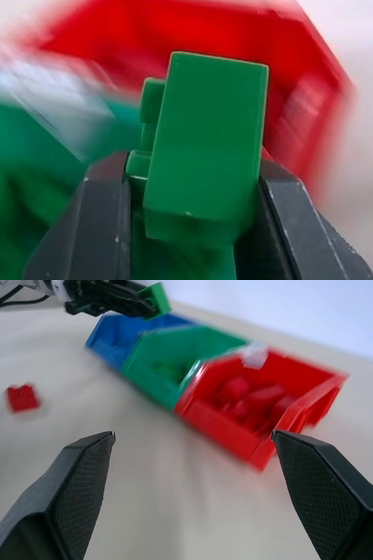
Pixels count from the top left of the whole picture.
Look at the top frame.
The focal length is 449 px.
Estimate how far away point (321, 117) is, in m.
0.244
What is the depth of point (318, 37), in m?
0.270
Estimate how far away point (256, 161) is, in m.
0.080
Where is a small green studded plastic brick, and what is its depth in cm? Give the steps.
Pixel: (202, 149)
Edge pixels: (181, 244), (210, 55)
Apparent span = √((210 − 181)² + (244 − 55)²) = 191 px
Real span ≈ 3.8 cm
Distance from the camera = focal length × real span / apparent span = 449 × 3.8 / 191 = 8.9 cm
